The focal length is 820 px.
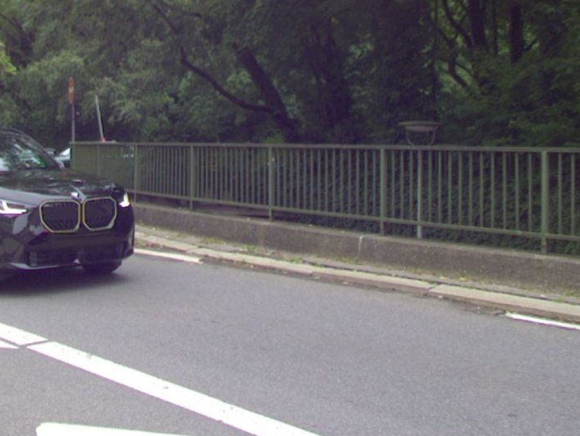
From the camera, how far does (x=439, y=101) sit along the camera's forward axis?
1740 cm

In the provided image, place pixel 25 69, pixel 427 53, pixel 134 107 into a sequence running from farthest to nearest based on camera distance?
pixel 25 69 → pixel 134 107 → pixel 427 53

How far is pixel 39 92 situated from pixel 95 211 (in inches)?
2041

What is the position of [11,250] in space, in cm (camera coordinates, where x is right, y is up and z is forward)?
(-276, -34, 793)

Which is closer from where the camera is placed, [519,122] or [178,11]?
[519,122]

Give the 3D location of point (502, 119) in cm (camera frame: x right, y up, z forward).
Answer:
(369, 174, 1528)

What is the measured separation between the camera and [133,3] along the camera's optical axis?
16108 millimetres

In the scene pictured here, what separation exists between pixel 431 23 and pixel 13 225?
1084 cm

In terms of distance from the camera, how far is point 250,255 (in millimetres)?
10219

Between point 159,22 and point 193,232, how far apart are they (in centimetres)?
861

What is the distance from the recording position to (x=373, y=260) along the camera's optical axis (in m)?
9.49

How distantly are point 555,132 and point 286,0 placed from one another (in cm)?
545

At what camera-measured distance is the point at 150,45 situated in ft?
65.1

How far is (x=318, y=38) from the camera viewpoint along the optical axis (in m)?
21.3

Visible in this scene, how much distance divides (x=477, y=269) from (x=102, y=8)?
9.92m

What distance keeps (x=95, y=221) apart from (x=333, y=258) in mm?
2924

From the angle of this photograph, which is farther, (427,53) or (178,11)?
(178,11)

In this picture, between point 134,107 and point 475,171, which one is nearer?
point 475,171

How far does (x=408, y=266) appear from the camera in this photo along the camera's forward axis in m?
9.14

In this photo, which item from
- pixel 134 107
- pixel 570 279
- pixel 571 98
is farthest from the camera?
pixel 134 107

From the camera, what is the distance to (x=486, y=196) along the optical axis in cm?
1582

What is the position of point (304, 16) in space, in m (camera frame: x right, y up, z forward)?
(0.33, 4.66, 19.61)

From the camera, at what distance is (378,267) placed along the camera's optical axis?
9.32 metres
